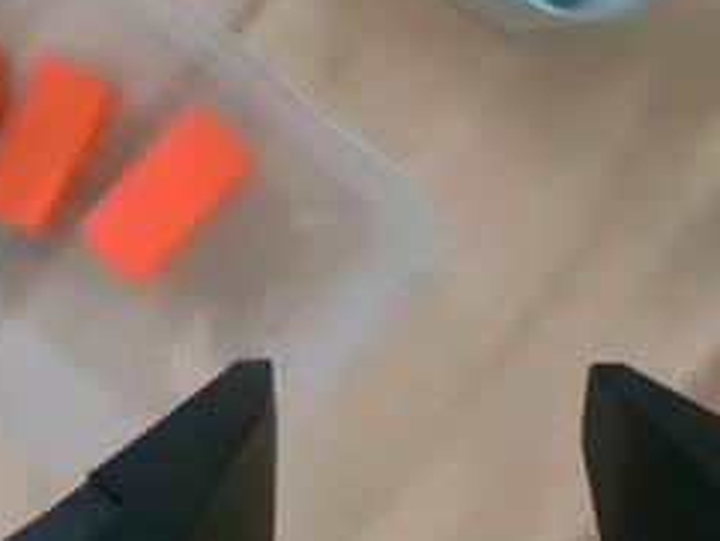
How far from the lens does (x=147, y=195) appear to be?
1.098 feet

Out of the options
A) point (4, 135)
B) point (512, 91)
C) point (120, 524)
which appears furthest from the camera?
point (512, 91)

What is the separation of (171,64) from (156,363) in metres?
0.113

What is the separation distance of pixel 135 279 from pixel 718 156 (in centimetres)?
22.8

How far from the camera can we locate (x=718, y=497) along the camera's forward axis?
7.4 cm

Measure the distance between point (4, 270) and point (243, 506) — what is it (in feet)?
0.995

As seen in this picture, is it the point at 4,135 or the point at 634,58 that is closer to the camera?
the point at 4,135

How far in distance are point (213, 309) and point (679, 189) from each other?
0.188 m

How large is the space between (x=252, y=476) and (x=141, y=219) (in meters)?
0.258

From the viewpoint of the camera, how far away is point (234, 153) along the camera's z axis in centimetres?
33.4

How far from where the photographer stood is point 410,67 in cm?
36.9

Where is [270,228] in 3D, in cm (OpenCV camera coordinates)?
(-3.4, -1.6, 36.9)

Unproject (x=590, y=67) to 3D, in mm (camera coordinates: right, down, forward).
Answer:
(89, -79, 374)

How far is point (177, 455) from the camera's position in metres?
0.082

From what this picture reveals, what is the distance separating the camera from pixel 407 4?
36.7 centimetres

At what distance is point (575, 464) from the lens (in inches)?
15.05

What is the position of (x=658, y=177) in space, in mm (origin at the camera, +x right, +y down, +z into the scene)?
(117, -37, 378)

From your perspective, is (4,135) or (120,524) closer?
(120,524)

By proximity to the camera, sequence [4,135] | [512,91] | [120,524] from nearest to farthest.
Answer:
[120,524] → [4,135] → [512,91]

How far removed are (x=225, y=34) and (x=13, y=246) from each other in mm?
112

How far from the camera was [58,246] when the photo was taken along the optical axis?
36.4 cm

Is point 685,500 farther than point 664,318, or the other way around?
point 664,318

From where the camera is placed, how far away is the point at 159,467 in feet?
0.260
